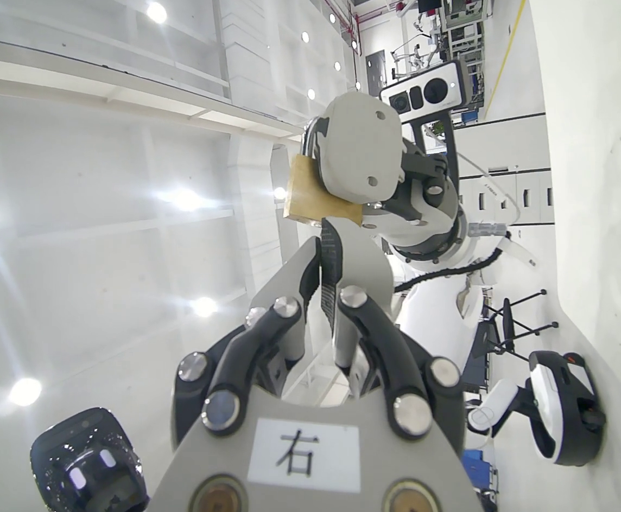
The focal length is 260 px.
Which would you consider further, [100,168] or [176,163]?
[176,163]

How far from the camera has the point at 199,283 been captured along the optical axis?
11.446 feet

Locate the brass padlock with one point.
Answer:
[311,192]

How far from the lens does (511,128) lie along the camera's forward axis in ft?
4.99

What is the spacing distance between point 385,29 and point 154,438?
26.426ft

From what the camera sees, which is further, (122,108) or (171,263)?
(171,263)

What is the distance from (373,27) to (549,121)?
6.80 metres

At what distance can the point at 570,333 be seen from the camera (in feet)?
6.50

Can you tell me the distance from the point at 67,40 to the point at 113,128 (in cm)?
87.7

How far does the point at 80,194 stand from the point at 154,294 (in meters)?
1.33

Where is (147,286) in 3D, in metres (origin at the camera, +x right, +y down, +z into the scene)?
(-1.889, 0.360, 3.006)

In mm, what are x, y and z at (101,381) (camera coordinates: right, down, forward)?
(-2181, 1325, 2655)

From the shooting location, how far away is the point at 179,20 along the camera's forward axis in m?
2.88

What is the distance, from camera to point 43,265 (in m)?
2.24

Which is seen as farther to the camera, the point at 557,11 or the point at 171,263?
the point at 171,263

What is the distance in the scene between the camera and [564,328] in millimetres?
2072

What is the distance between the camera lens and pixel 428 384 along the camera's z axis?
0.07 m

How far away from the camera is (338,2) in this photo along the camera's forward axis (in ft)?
16.35
